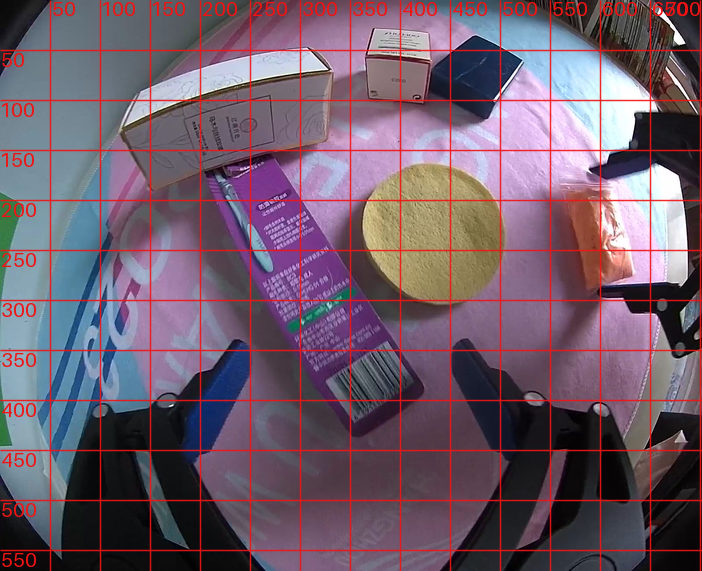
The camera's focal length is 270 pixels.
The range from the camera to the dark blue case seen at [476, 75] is 136 millimetres.
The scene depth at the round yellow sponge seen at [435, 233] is 127 millimetres.
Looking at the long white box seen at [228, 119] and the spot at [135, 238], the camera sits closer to the long white box seen at [228, 119].
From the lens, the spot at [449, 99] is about 153 millimetres away.
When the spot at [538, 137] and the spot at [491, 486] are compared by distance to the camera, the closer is the spot at [491, 486].
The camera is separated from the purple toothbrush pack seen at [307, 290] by 126 millimetres.
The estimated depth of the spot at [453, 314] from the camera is 129 millimetres.
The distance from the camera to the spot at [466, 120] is 151 millimetres.
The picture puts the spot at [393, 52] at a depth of 119 millimetres.
